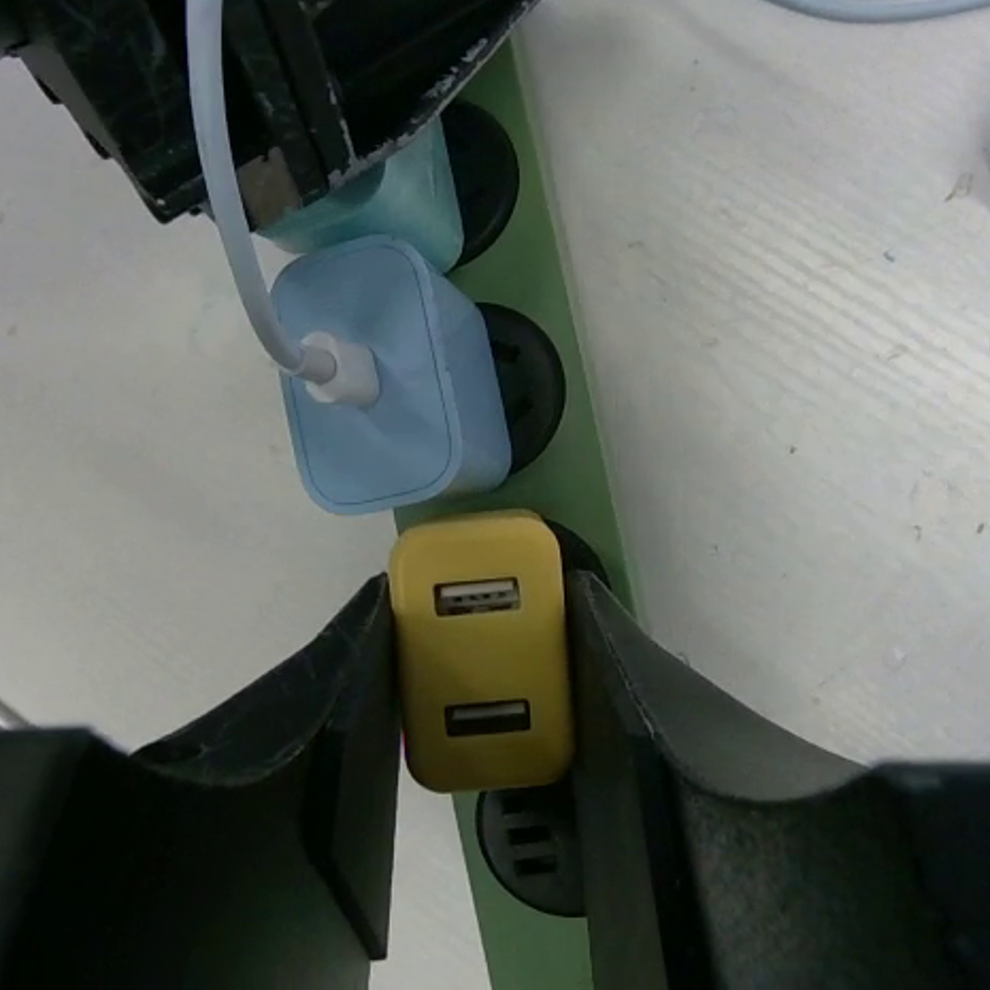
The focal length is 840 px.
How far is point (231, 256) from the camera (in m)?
0.102
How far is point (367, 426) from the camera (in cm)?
14.1
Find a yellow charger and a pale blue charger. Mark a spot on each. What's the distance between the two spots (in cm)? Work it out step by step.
Yellow charger: at (475, 580), depth: about 12.6 cm
Pale blue charger: at (429, 441), depth: about 13.9 cm
Offset across the image: about 2.3 cm
Depth offset = 13.9 - 12.6 = 1.3 cm
Distance = sqrt(offset across the image^2 + depth offset^2) = sqrt(2.3^2 + 1.3^2) = 2.6 cm
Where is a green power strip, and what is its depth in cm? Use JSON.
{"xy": [524, 286], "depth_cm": 17.4}
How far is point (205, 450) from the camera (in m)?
0.234
